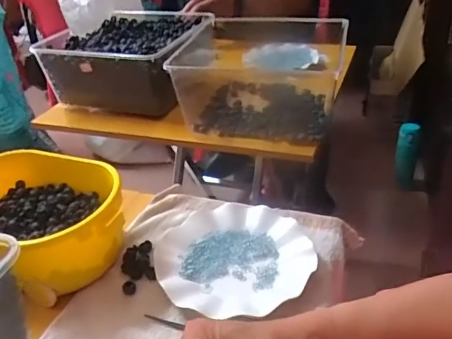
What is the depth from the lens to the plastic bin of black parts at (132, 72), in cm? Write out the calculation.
Edges: (30, 50), (213, 16)
True size across the view ≈ 41.6 cm
Size in pixels = sqrt((213 - 30)^2 + (50 - 16)^2) = 186 px
Focal length ≈ 460 px
Depth = focal length * true size / size in pixels = 460 * 41.6 / 186 = 102.9 cm
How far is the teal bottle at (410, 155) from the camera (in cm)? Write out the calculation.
Edges: (410, 122), (403, 189)
True size across the view ≈ 20.7 cm
Size in pixels = sqrt((410 - 403)^2 + (189 - 122)^2) = 67 px
Depth = focal length * true size / size in pixels = 460 * 20.7 / 67 = 142.1 cm
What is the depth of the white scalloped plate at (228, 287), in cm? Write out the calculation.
Edges: (153, 259), (318, 260)
True size across the view ≈ 20.5 cm
Size in pixels = sqrt((318 - 153)^2 + (260 - 259)^2) = 165 px
Depth = focal length * true size / size in pixels = 460 * 20.5 / 165 = 57.2 cm
